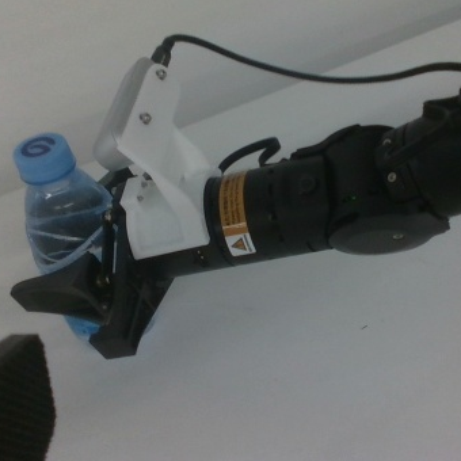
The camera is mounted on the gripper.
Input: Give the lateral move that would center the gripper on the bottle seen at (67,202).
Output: 4.7 inches to the left, approximately.
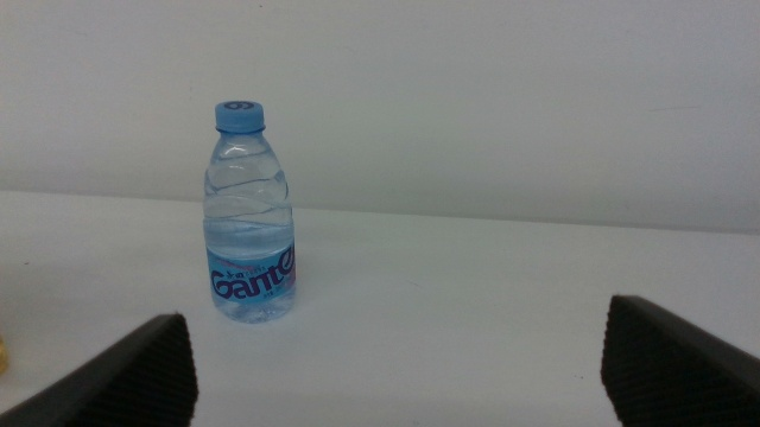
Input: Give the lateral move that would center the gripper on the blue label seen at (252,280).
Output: 4.0 inches to the left, approximately.
